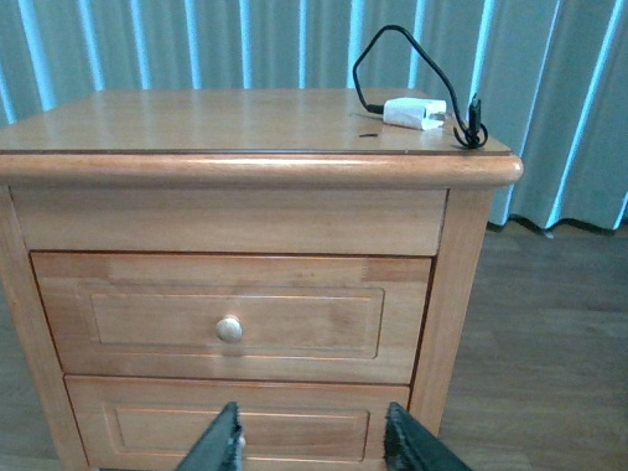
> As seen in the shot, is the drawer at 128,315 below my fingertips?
no
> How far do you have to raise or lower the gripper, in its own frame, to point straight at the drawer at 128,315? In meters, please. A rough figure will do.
0.18 down
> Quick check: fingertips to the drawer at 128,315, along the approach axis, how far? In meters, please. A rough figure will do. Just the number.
0.34
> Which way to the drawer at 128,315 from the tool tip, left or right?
left
